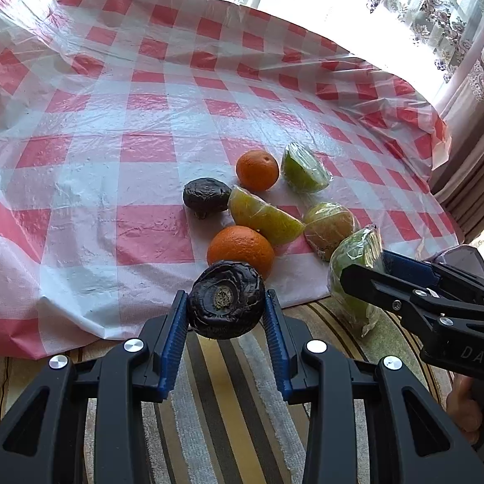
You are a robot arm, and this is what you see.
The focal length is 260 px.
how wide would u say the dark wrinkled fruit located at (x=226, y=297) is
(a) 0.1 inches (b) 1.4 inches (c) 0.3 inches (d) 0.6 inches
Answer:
(b) 1.4 inches
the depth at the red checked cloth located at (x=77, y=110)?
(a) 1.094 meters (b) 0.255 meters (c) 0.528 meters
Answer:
(b) 0.255 meters
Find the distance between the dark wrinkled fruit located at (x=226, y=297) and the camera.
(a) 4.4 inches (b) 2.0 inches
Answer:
(a) 4.4 inches
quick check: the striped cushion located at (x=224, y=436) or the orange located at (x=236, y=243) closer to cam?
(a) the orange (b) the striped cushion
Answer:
(b) the striped cushion
